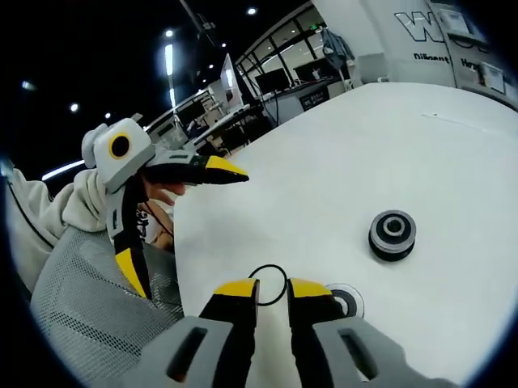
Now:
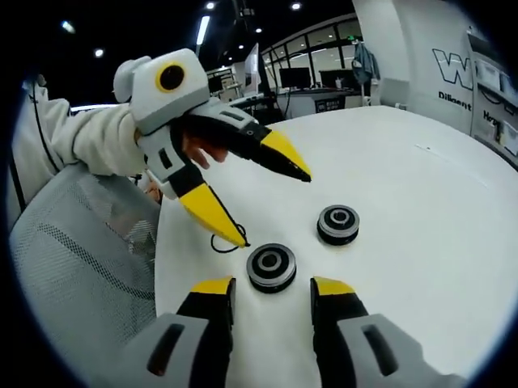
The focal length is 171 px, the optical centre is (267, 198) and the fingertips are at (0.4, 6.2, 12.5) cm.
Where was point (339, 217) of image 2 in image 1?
[393, 228]
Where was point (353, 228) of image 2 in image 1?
[410, 239]
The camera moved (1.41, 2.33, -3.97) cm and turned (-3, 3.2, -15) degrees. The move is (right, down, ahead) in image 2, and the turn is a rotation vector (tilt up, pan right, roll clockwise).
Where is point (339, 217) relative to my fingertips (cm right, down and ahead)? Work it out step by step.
Same point in image 1: (393, 228)
Lens distortion: too large to triangulate
Estimated depth ≈ 15.6 cm
Right of the camera ≈ 7.0 cm
Down from the camera ≈ 1.9 cm
From the fingertips = (right, down, depth) - fingertips = (7.0, 1.9, 15.6) - (0.4, 6.2, 12.5) = (6.6, -4.3, 3.1) cm
Would closing now pinch that exact spot? no
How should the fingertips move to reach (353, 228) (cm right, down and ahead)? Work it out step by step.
Same point in image 1: (410, 239)
Lens distortion: too large to triangulate
Estimated depth ≈ 14.2 cm
Right of the camera ≈ 7.8 cm
Down from the camera ≈ 2.8 cm
From the fingertips = (right, down, depth) - fingertips = (7.8, 2.8, 14.2) - (0.4, 6.2, 12.5) = (7.4, -3.4, 1.7) cm
Would closing now pinch that exact spot? no
